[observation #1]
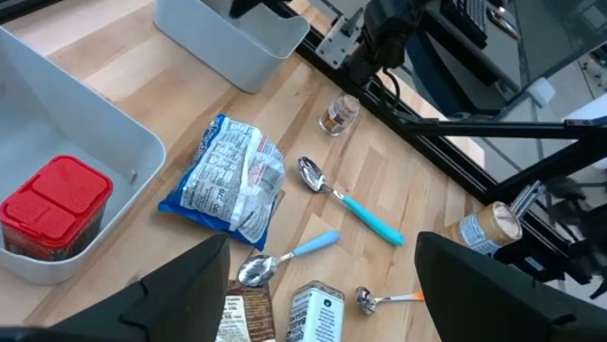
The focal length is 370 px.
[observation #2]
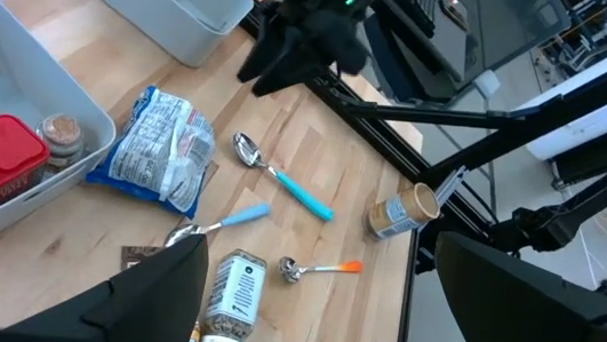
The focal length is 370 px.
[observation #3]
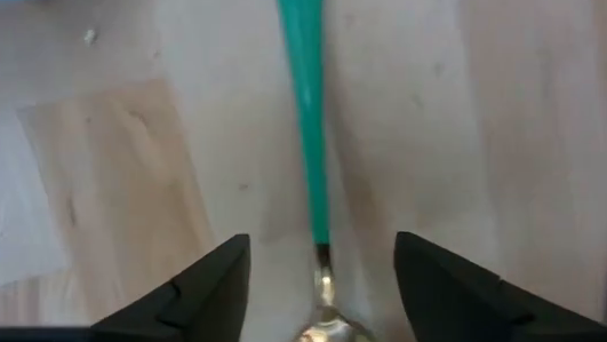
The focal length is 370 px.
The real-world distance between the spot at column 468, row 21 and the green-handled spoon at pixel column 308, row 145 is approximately 6 centimeters.
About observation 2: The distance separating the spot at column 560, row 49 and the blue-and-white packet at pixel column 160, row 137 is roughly 566 centimeters.
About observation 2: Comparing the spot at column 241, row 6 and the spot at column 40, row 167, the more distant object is the spot at column 241, row 6.
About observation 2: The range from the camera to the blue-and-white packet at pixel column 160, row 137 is 39 centimeters.
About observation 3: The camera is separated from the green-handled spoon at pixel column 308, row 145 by 11 centimeters.
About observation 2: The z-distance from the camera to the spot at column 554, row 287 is 7 centimeters.
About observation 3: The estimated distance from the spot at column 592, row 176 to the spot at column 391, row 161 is 7 centimeters.
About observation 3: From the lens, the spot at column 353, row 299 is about 12 centimeters away.
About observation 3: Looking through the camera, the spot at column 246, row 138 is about 11 centimeters away.
